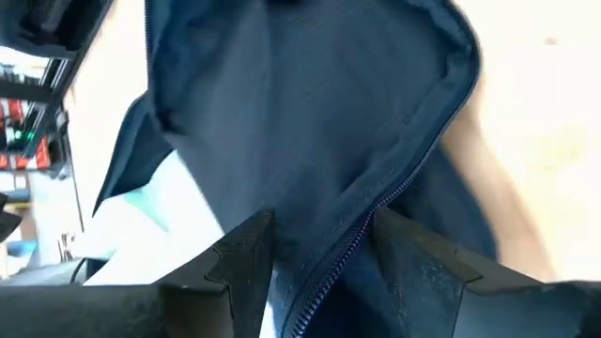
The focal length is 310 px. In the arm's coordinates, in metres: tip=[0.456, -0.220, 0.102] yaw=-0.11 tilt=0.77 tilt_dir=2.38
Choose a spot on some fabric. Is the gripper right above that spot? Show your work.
Fabric: pixel (310, 90)
Where the gripper would land: (416, 209)
Gap right in the picture ≈ -0.045 m
Gap up in the picture ≈ 0.072 m
Picture right, in the arm's axes = (cos(yaw), sin(yaw)) = (cos(-0.11), sin(-0.11)) = (0.994, -0.110)
Picture up, in the arm's axes = (-sin(yaw), cos(yaw)) = (0.110, 0.994)
Move = gap right × picture right + gap up × picture up = -0.045 × (0.994, -0.110) + 0.072 × (0.110, 0.994) = (-0.037, 0.077) m
Goal = tip + move = (0.456, -0.220) + (-0.037, 0.077) = (0.419, -0.143) m
Distance to move = √((-0.037)² + 0.077²) = 0.085 m
Lined up (within 0.02 m)? 0.085 ≥ 0.02, so no
